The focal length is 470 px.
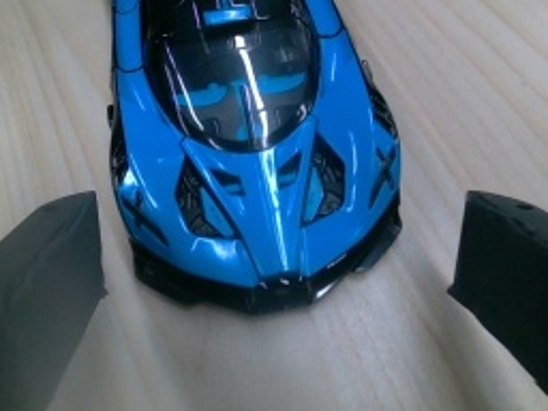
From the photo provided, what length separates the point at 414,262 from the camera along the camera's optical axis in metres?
0.119

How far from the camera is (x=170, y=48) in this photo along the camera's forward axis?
115 mm

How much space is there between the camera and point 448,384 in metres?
0.107

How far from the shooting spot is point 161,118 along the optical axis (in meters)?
0.110

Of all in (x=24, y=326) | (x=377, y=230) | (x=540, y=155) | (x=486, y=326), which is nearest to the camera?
(x=24, y=326)

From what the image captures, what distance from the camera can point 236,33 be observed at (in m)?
0.114

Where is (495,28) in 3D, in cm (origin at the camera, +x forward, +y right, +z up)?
(15.6, 7.2, 5.8)

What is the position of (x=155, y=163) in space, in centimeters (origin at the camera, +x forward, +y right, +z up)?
(10.5, -2.7, 1.0)

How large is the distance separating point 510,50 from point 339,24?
2.49 inches

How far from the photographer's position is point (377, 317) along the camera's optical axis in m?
0.113

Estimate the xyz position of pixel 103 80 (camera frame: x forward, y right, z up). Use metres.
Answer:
(0.145, -0.055, 0.040)

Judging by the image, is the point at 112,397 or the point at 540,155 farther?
the point at 540,155

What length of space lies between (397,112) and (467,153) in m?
0.023

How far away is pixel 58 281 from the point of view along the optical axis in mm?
72

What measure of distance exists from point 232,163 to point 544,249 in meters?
0.062

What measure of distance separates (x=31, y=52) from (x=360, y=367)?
14.2 centimetres

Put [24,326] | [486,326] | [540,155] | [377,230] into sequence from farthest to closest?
[540,155], [377,230], [486,326], [24,326]

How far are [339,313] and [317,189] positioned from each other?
0.031 m

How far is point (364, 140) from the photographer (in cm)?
11.0

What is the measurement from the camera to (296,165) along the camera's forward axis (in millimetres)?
107

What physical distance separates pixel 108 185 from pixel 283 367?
6.8 centimetres

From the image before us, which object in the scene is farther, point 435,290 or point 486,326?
point 435,290

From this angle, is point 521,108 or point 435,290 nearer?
point 435,290
